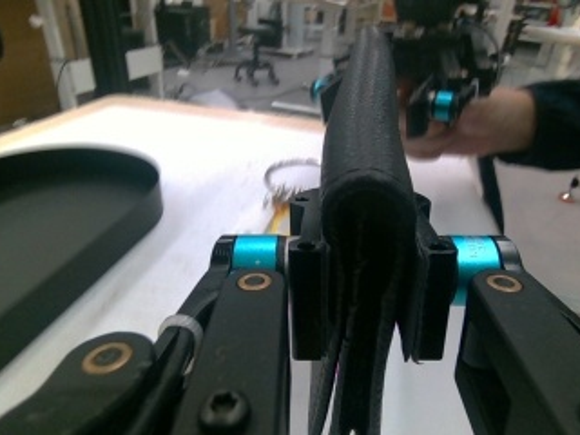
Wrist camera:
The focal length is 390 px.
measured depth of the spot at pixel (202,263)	0.28 meters
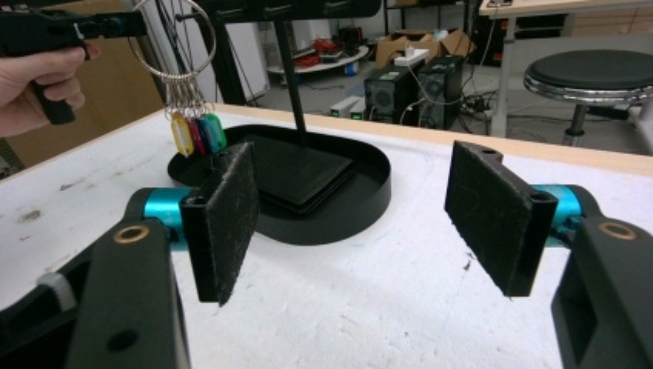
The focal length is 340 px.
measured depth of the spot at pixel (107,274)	0.06 meters
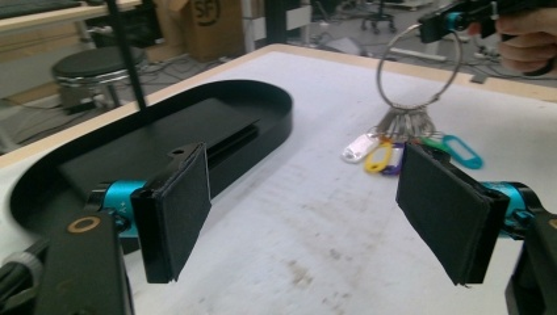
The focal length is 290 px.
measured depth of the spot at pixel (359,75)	0.48 meters
